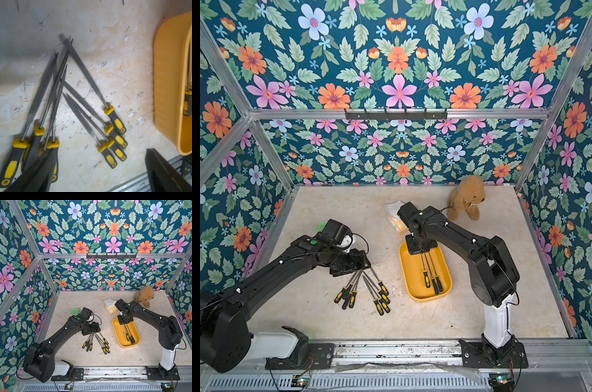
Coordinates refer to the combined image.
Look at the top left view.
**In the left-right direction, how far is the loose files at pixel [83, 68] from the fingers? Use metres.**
Left: 0.028 m.

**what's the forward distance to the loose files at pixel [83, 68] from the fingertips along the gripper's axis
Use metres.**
0.099 m.

